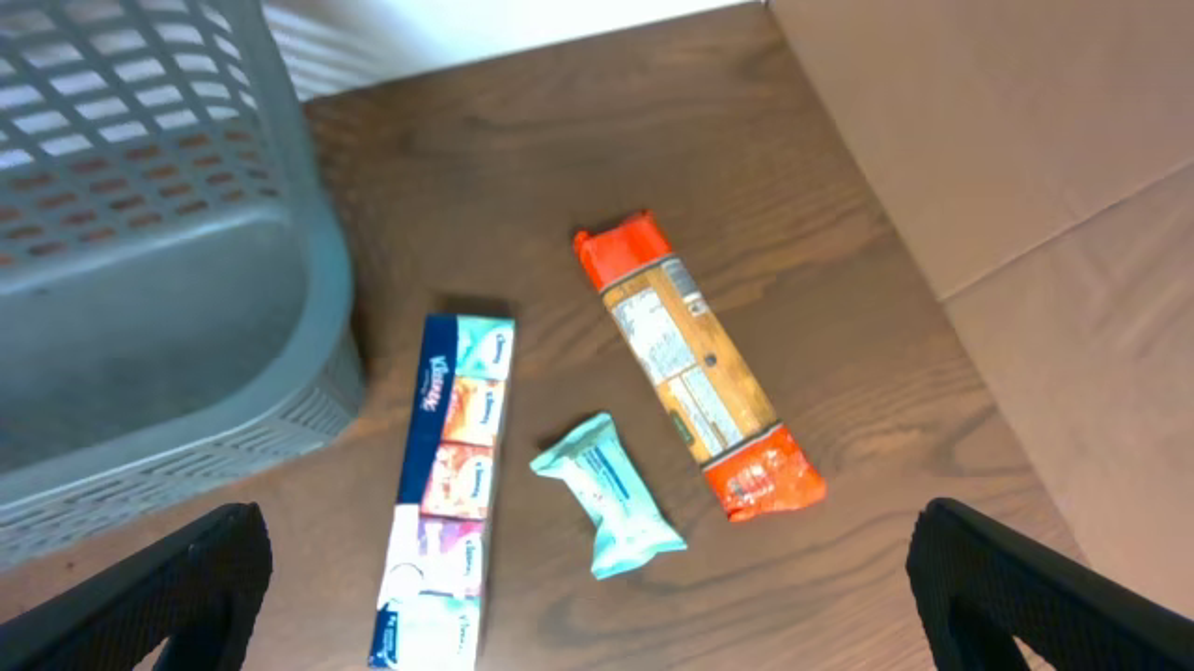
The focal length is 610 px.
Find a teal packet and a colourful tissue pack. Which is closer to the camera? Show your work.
Teal packet: at (586, 459), depth ≈ 49.0 cm
Colourful tissue pack: at (433, 578), depth ≈ 43.5 cm
Comparison: 43.5 < 49.0
Closer: colourful tissue pack
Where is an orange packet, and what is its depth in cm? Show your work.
Position in the image: (760, 474)
Endpoints: (604, 233), (784, 509)
Apparent span = √((784 − 604)² + (509 − 233)²) = 330 px
Physical span ≈ 29.3 cm
Depth = focal length × physical span / apparent span = 610 × 29.3 / 330 = 54.2 cm
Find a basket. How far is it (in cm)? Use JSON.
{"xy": [180, 366], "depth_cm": 48.9}
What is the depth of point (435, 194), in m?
0.597
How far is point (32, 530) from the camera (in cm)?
30.5
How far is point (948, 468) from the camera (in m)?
0.569
